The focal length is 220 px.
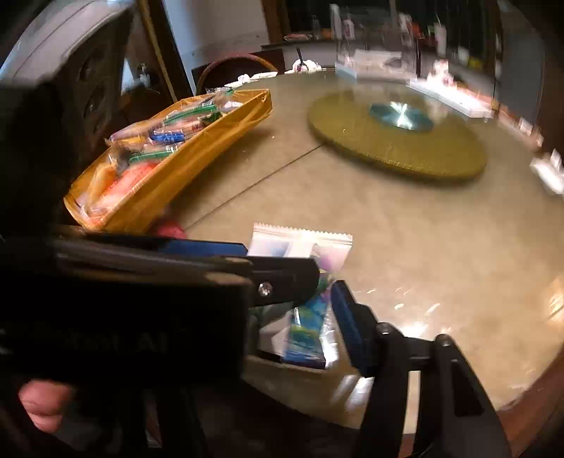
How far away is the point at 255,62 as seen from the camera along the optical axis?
4.100ft

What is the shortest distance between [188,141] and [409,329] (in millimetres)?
262

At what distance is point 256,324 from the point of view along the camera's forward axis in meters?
0.104

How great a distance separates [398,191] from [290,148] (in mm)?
160

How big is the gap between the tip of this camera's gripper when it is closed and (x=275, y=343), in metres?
0.038

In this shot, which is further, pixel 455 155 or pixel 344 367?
pixel 455 155

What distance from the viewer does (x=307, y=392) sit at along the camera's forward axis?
0.375ft

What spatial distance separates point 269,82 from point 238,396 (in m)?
0.750

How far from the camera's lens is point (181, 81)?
4.136ft

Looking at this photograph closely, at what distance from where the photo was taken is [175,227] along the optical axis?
0.224 m

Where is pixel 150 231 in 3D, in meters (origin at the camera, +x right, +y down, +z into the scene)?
(-0.151, -0.001, 0.221)

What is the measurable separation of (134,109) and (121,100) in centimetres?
11.2

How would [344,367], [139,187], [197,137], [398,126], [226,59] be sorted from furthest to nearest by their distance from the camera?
[226,59] > [398,126] > [197,137] > [139,187] > [344,367]

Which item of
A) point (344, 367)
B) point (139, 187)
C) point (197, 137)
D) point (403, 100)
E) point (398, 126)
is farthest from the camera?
point (403, 100)

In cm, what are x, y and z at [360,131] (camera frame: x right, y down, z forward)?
(11.3, -14.0, 26.3)

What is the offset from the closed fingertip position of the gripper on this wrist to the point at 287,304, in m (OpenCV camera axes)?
(0.003, -0.001, -0.027)

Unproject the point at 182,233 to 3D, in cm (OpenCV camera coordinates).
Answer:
(-10.5, 0.1, 21.9)

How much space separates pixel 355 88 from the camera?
437mm

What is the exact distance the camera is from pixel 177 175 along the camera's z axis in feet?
0.651

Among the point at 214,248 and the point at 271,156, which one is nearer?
the point at 214,248

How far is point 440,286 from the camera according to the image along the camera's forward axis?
0.463 feet

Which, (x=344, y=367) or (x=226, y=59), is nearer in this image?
(x=344, y=367)

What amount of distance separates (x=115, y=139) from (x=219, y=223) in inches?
8.92

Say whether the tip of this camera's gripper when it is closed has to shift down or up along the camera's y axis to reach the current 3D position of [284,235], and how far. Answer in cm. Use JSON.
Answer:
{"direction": "up", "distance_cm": 3.4}

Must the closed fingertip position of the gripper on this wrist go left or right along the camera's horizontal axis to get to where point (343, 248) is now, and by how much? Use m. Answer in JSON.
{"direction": "right", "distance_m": 0.036}

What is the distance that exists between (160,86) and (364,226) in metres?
1.588

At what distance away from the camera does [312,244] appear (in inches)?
4.87
